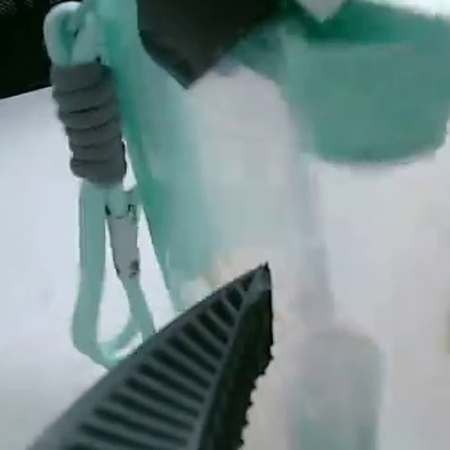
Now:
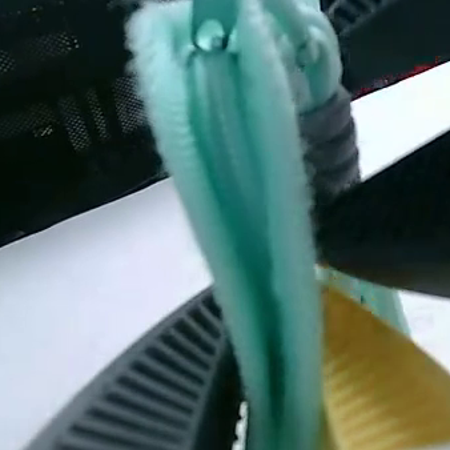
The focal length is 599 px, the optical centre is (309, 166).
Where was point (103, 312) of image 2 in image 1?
[26, 196]
